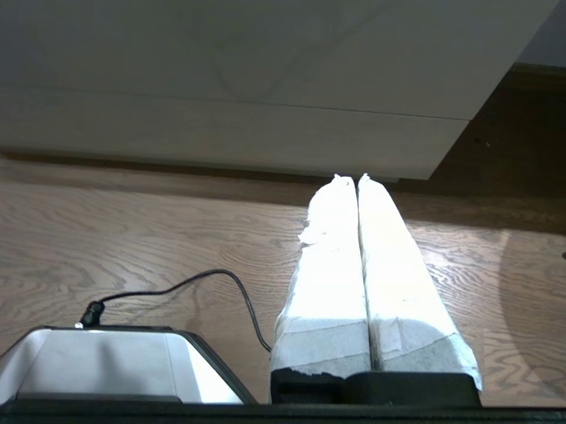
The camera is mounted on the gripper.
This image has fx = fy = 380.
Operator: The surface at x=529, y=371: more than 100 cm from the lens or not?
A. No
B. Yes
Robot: A
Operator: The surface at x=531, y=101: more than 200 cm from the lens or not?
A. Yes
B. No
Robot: B
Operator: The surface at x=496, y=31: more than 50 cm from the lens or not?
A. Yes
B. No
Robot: B
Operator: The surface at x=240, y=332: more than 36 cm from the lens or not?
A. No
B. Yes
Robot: B
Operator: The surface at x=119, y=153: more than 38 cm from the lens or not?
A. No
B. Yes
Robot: B
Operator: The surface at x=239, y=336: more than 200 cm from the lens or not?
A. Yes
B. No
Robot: B
